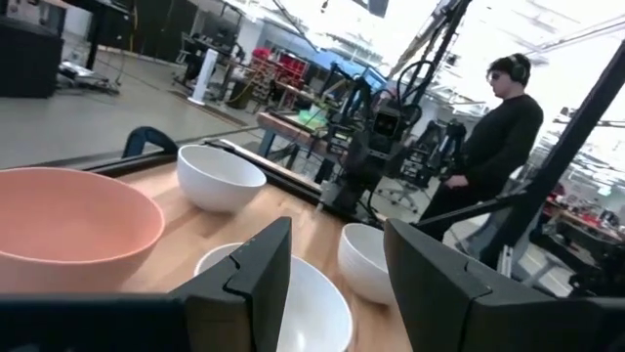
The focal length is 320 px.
Would the peach-orange bowl at (83, 225) be left of centre in a horizontally flipped copy of this image?
[A] no
[B] yes
[A] no
Would the test x > width / 2 evaluate to true for the peach-orange bowl at (83, 225)?
[A] no
[B] yes
[A] no
